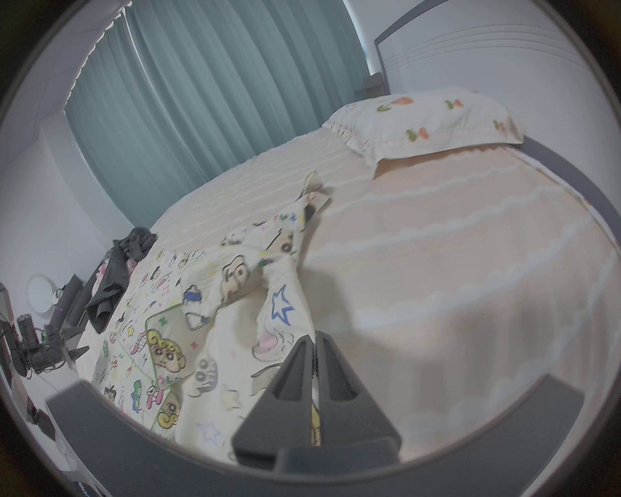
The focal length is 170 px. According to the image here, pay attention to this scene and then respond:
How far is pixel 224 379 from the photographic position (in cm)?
10.1

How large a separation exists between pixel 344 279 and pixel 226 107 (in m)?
1.574

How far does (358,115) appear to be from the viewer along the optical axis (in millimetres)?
340

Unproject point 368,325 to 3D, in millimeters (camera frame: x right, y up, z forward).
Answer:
(43, -56, 112)

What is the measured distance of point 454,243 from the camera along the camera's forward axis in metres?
0.127

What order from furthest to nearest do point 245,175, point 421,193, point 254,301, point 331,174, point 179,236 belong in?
point 245,175 → point 179,236 → point 331,174 → point 421,193 → point 254,301

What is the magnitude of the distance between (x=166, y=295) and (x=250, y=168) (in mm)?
671

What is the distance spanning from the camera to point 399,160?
0.851 feet

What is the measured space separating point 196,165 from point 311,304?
1.788 metres

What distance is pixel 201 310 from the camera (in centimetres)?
14.6

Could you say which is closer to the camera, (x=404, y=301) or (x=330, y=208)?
(x=404, y=301)

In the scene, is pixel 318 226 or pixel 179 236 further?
pixel 179 236

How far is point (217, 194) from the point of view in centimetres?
60.8

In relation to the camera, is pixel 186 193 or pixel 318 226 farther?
pixel 186 193

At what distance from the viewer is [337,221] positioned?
0.206 metres

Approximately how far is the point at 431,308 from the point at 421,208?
12.4 cm

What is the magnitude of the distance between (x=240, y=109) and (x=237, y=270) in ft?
4.871

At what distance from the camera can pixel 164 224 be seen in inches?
29.95

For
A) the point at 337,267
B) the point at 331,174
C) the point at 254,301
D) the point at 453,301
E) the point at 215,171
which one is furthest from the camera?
the point at 215,171

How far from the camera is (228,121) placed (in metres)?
1.064

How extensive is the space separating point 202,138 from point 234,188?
1157 mm

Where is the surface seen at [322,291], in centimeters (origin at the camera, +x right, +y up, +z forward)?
(1.1, -3.8, 14.7)

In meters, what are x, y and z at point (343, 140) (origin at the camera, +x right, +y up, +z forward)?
(0.102, 0.333, 0.456)
